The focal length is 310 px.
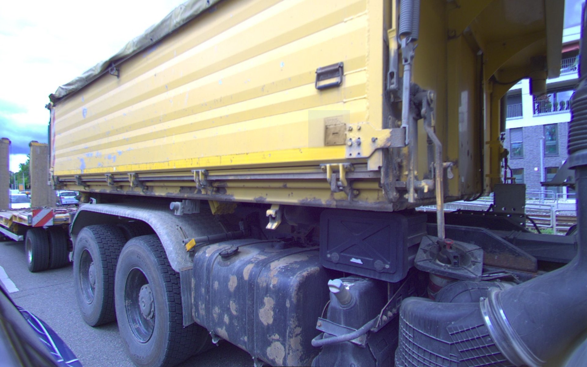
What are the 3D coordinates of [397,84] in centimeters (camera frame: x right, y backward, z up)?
(38, -108, 34)

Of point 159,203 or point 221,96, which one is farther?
point 159,203

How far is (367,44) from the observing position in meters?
1.15

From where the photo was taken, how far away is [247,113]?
1.88 m

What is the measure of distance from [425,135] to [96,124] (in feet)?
9.54

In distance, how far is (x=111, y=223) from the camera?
4.06 meters

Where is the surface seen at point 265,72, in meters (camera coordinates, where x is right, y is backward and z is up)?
(-0.11, -1.49, 0.52)

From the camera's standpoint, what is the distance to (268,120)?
5.97 feet

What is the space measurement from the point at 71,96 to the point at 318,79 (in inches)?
133

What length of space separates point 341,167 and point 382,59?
446 millimetres

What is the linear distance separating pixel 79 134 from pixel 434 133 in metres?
3.50

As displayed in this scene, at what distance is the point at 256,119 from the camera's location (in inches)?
72.9

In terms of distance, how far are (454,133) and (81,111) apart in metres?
3.55

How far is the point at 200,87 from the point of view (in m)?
1.59

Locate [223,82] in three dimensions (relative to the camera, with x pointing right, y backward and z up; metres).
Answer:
(-0.34, -1.57, 0.50)

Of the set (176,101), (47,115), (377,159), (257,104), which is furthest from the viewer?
(47,115)

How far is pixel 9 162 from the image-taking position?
39.2 feet

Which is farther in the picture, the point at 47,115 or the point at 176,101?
the point at 47,115

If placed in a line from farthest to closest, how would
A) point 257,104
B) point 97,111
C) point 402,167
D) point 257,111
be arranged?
point 97,111
point 257,111
point 257,104
point 402,167

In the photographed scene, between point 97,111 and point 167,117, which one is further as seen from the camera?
point 97,111

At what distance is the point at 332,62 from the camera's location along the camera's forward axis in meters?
1.14

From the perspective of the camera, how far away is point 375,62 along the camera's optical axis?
3.80 feet

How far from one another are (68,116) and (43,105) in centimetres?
104
